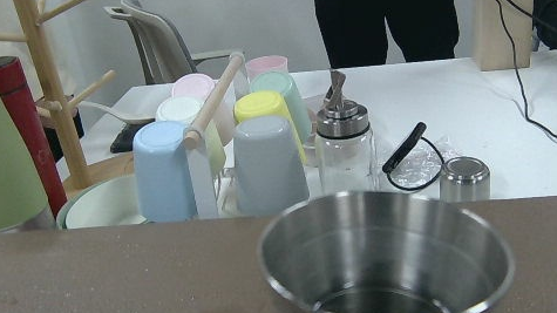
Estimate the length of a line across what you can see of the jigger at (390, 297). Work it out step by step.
Physical size ≈ 8.4 cm
Endpoints: (273, 297), (502, 297)
Apparent size = 502 - 273 = 229 px
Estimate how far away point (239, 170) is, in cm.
52.1
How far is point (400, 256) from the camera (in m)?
0.240
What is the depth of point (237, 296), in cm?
39.6
